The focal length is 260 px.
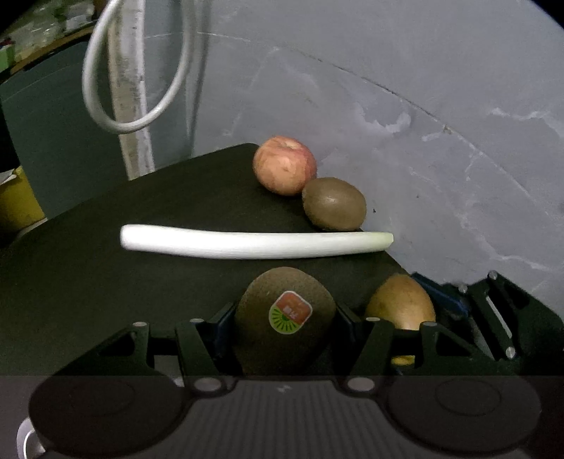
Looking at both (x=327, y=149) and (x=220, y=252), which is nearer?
(x=220, y=252)

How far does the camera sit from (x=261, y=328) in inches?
4.62

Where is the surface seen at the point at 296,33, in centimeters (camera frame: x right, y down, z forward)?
(1.1, -22.7, 21.1)

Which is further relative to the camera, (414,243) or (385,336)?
(414,243)

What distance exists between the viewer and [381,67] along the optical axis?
0.573ft

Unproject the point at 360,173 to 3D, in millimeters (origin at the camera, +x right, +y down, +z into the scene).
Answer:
(75, -73, 251)

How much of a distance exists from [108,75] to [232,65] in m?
0.30

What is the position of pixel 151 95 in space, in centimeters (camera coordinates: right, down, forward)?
(-26.0, -29.1, 39.4)

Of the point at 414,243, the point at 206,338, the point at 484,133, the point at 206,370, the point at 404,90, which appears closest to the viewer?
the point at 206,370

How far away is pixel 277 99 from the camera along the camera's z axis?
0.29 meters

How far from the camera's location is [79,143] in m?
0.56

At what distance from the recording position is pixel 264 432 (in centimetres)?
4.2

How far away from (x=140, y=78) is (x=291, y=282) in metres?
0.48

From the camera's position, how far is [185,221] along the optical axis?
20.3cm

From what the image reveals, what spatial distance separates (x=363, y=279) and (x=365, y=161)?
0.12m

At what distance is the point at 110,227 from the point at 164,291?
83 millimetres

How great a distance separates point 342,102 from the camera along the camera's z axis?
0.22 meters

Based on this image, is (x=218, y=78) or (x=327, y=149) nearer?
(x=327, y=149)

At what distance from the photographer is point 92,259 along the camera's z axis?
16.4cm

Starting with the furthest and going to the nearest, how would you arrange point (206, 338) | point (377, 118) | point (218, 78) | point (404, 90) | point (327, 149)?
1. point (218, 78)
2. point (327, 149)
3. point (377, 118)
4. point (404, 90)
5. point (206, 338)

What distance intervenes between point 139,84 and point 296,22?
33.5cm

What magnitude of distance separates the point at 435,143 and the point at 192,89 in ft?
1.49

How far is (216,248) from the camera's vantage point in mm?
166
